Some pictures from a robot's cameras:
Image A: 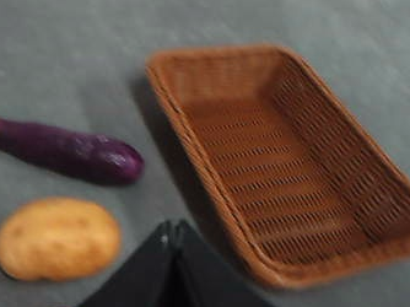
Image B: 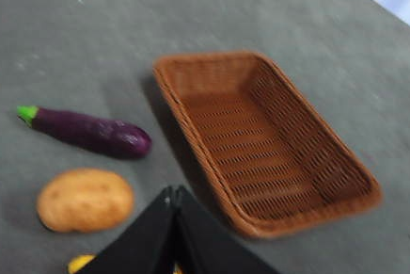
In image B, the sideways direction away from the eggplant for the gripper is right.
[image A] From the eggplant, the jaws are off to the right as seen in the photo.
